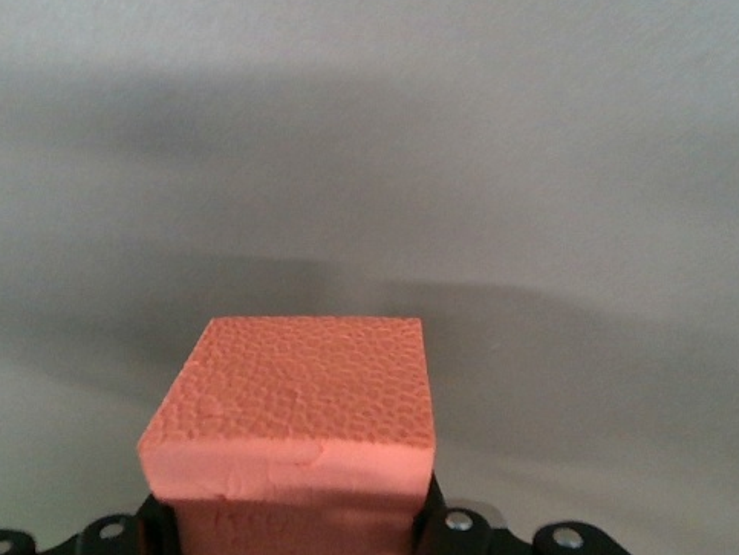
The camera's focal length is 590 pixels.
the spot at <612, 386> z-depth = 0.240m
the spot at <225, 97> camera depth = 0.224m
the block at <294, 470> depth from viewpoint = 0.123m
